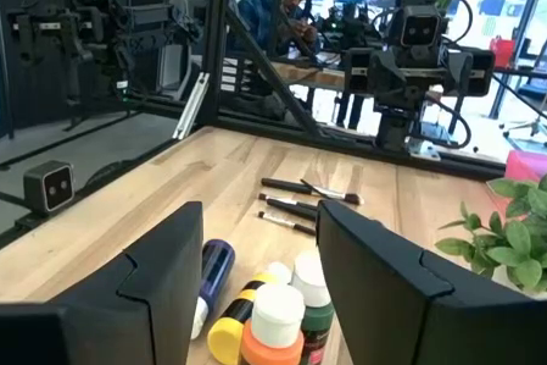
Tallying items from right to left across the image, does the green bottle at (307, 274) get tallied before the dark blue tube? Yes
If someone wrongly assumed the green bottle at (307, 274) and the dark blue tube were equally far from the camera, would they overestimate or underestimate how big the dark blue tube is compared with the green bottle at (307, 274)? Underestimate
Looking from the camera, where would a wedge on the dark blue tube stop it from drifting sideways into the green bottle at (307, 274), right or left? Right
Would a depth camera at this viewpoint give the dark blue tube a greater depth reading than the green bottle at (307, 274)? Yes
